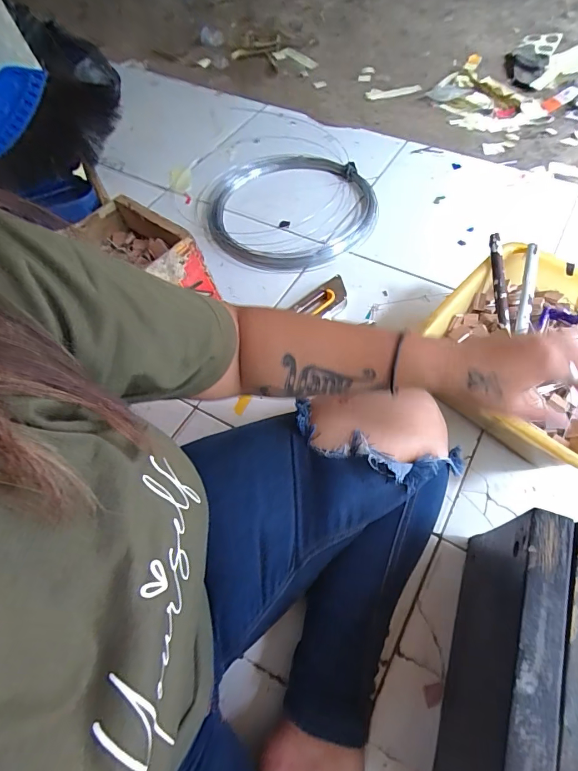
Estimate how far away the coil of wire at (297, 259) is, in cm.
80.9
